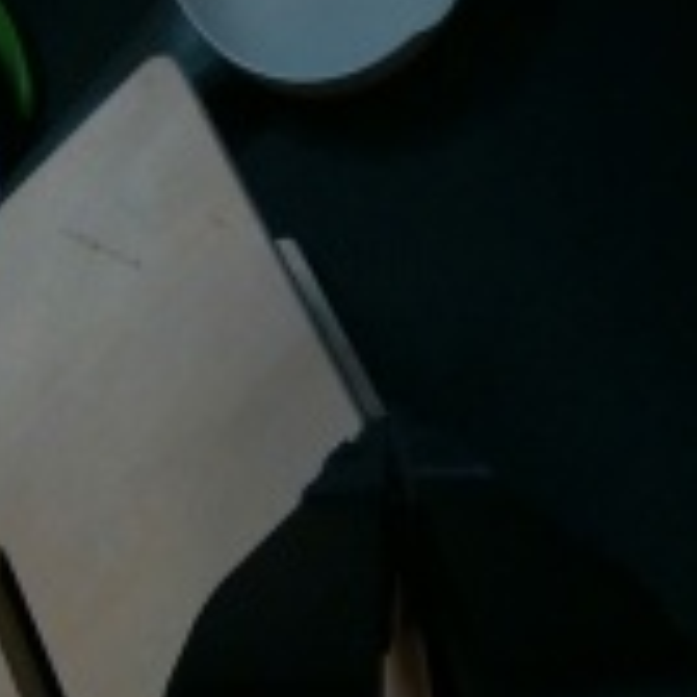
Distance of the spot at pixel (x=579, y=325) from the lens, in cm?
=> 26.6 cm
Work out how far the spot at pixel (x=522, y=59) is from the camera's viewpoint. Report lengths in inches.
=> 11.2 in
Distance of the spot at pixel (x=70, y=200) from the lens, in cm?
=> 17.6 cm
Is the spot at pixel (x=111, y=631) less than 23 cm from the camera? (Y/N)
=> Y
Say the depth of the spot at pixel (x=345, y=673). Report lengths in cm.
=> 7.7 cm
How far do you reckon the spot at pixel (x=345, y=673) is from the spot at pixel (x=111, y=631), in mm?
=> 98 mm
